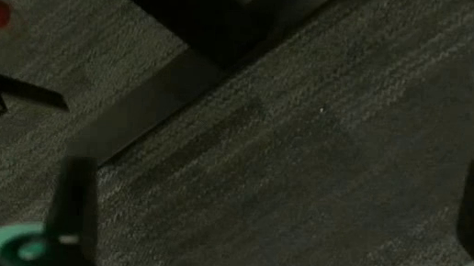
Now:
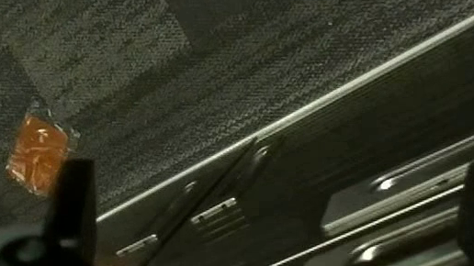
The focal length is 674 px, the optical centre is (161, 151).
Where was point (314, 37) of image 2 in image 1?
out of view
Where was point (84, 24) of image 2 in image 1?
out of view
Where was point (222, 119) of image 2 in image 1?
out of view
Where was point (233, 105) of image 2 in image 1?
out of view
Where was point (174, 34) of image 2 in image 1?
out of view
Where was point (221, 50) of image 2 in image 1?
out of view
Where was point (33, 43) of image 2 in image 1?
out of view
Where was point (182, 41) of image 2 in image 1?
out of view
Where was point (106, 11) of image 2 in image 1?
out of view
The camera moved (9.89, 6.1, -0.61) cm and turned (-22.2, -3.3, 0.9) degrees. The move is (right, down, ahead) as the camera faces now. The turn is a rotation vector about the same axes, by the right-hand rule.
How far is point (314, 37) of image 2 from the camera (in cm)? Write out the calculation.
Same point in image 1: out of view, so can't triangulate
Estimated depth ~ 103.3 cm
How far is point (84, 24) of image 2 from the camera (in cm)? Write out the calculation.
Same point in image 1: out of view, so can't triangulate
Estimated depth ~ 116.9 cm
